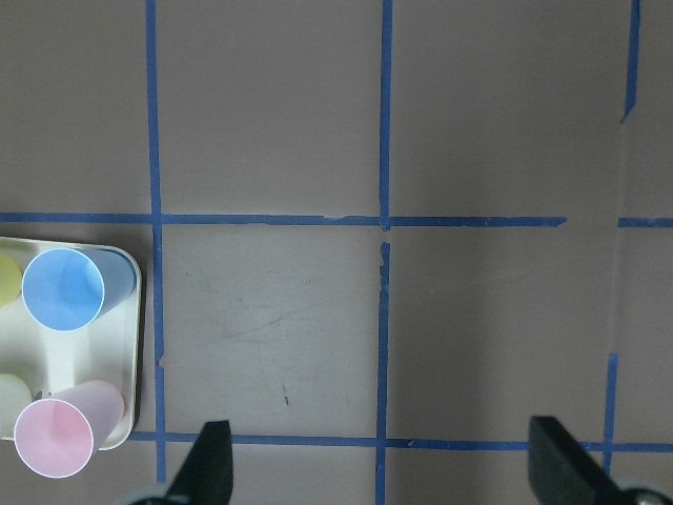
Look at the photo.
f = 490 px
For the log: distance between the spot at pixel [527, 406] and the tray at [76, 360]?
The real-world distance between the spot at pixel [527, 406] and the tray at [76, 360] is approximately 489 millimeters.
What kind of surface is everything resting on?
A flat grayish-brown surface marked with tape lines
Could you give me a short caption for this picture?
Colorful cups lie on a white tray beside a grid of blue tape, with dark gripper fingers at the bottom edge.
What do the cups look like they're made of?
Plastic
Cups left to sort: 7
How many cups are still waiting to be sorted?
There are 7 cups left to sort.
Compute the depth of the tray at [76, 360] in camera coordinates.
The depth of the tray at [76, 360] is 531 millimeters.
